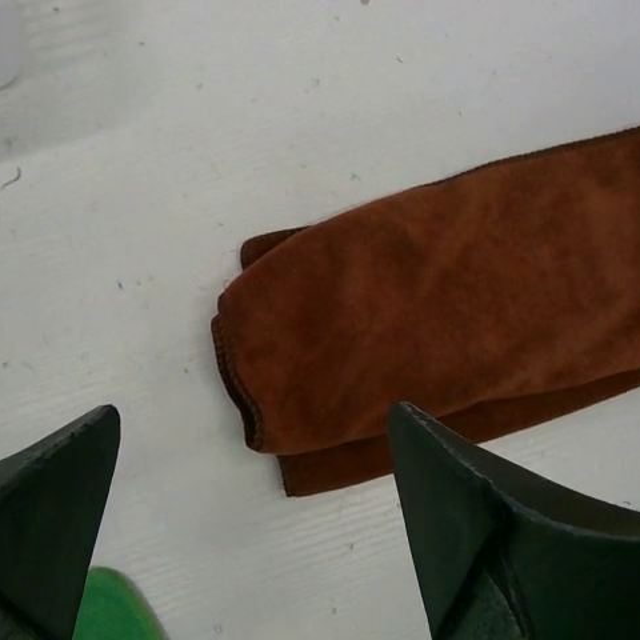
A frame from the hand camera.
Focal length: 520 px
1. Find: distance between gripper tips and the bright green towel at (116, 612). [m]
About 0.20 meters.
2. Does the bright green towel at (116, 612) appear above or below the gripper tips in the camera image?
In the camera image, the bright green towel at (116, 612) is below the gripper tips.
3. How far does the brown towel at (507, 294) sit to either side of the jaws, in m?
Probably 0.15 meters to the right.
